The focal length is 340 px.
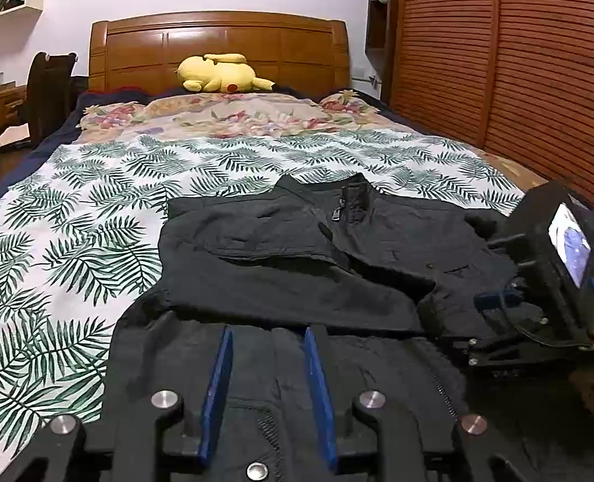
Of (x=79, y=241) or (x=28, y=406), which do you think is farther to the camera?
(x=79, y=241)

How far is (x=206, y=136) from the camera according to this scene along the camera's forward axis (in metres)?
1.011

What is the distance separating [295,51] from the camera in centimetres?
168.8

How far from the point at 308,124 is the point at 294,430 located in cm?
113.1

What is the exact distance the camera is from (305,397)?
0.750 feet

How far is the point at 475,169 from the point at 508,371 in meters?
0.672

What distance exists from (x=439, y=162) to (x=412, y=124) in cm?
62.6

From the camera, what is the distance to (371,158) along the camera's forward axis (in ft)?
2.729

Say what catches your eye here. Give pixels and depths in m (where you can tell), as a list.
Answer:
- black jacket (306,261): 0.372 m
- wooden headboard (218,45): 1.548 m
- slatted wooden wardrobe (551,45)
- yellow plush toy (221,73): 1.448 m

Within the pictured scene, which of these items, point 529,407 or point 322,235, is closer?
point 529,407

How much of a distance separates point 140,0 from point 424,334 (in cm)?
199.8

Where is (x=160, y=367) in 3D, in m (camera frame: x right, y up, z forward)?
(-0.106, -0.100, 0.240)

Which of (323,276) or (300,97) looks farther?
(300,97)

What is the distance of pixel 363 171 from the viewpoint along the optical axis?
746 millimetres

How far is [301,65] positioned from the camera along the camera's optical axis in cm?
172.0

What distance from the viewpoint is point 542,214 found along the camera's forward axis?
165 millimetres

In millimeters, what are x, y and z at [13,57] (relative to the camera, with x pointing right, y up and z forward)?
(-1593, 1083, 1230)

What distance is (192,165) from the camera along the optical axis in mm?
732
